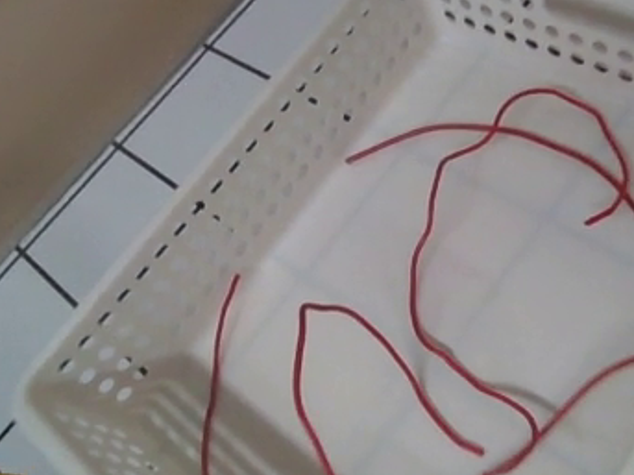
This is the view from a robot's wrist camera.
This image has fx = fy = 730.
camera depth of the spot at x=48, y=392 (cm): 36.5
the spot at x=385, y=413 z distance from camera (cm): 36.7
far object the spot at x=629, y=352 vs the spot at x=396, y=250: spot at x=396, y=250
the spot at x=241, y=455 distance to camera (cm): 38.7
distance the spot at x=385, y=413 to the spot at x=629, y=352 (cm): 12.3
